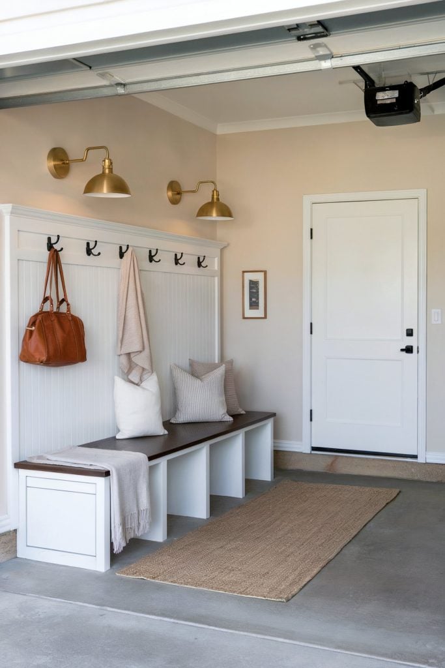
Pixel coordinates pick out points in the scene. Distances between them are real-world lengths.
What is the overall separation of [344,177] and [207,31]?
11.3 feet

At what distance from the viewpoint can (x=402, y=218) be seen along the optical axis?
5754mm

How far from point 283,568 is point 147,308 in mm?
2128

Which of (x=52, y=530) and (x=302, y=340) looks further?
(x=302, y=340)

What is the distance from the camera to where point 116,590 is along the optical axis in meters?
3.47

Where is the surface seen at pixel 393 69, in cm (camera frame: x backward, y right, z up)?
(-470, 109, 168)

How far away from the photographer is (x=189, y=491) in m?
4.69

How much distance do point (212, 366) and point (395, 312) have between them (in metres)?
1.49

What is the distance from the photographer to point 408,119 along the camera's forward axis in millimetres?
4660

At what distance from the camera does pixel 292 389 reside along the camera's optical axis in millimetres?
6148

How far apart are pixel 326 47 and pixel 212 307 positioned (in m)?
3.33

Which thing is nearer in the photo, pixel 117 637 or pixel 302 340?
pixel 117 637

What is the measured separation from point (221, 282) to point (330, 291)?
968 mm

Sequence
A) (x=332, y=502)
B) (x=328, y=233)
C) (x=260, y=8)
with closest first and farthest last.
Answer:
(x=260, y=8)
(x=332, y=502)
(x=328, y=233)

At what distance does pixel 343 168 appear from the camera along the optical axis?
593 centimetres

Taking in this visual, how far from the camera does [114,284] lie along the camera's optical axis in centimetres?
473

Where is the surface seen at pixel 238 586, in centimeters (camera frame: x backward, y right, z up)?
(-350, 7, -120)

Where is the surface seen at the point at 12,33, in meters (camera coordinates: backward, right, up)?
(-2.86, -0.81, 1.16)

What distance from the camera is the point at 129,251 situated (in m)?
4.79

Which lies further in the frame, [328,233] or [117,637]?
[328,233]

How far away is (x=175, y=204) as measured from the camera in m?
5.64

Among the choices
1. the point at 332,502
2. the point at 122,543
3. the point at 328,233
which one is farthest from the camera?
the point at 328,233

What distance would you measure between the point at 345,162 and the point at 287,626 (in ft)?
12.9
